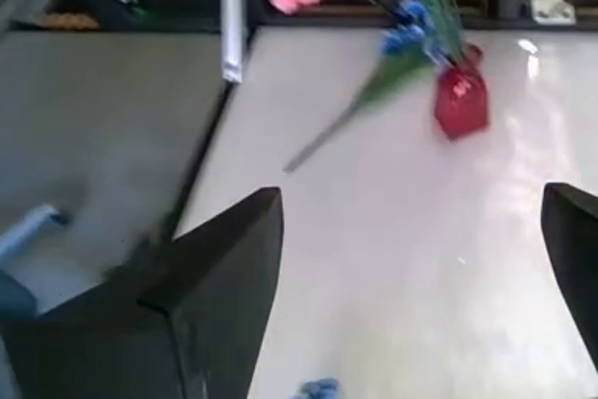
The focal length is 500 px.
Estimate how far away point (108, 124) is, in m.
1.83
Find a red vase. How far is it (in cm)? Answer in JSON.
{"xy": [461, 102], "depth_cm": 55.3}
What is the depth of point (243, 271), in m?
0.09
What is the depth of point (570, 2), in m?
0.69
